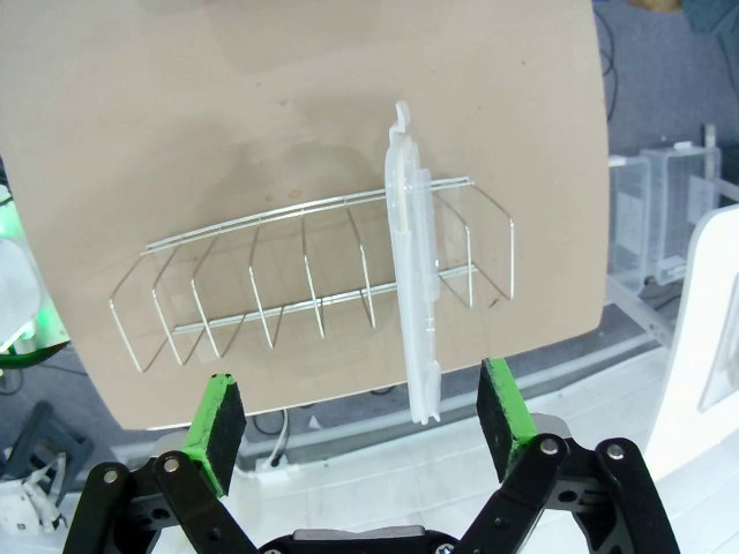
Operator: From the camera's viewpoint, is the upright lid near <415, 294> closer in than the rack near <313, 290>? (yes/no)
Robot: Yes
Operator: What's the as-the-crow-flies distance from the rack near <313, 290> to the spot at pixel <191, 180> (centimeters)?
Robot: 14.8 cm
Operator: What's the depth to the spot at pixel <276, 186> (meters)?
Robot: 0.346 m
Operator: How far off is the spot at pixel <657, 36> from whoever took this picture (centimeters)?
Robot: 111.3 cm
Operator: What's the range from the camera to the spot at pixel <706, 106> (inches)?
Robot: 48.7 in
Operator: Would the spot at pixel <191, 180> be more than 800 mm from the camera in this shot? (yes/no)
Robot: No
